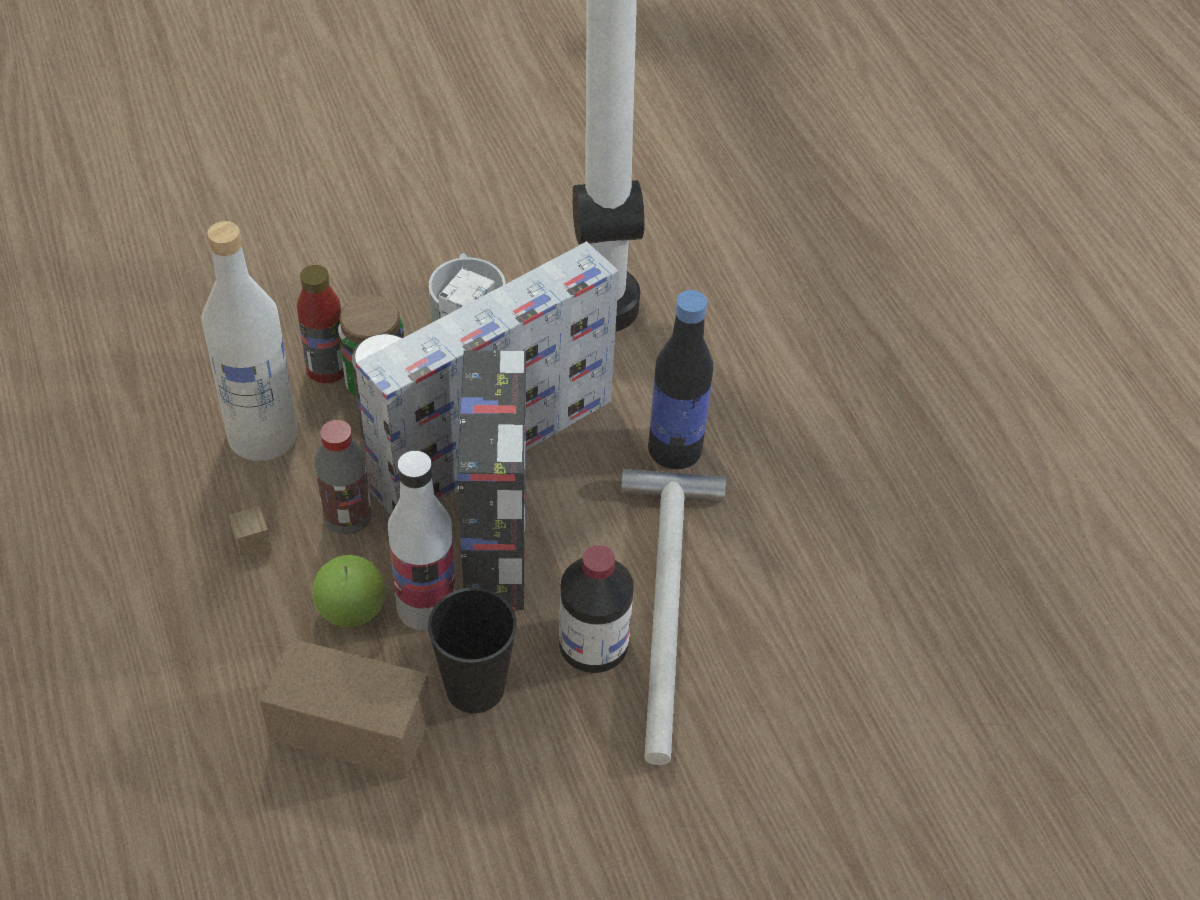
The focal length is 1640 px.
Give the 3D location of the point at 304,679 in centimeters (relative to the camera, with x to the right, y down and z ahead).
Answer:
(-27.3, 21.2, 151.2)

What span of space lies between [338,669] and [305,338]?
43.0 centimetres

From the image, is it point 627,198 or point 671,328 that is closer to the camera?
point 627,198

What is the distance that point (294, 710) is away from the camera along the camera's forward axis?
1492 millimetres

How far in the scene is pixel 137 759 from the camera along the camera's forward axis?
1.537m

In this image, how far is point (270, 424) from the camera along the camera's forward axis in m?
1.726

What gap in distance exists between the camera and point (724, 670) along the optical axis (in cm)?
162.1

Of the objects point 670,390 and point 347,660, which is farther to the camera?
point 670,390

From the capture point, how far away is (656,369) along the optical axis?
5.537 ft

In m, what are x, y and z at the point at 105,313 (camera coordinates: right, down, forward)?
(-0.572, -0.158, 1.893)

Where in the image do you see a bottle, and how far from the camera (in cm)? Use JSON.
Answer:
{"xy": [342, 480], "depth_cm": 163.7}

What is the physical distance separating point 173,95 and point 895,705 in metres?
1.233

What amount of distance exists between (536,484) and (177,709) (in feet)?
1.445

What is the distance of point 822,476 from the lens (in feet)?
5.840

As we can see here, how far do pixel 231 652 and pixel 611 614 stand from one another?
15.14 inches

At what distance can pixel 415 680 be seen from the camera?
1.516 metres

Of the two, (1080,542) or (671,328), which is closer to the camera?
(1080,542)

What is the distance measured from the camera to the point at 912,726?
1.589 metres
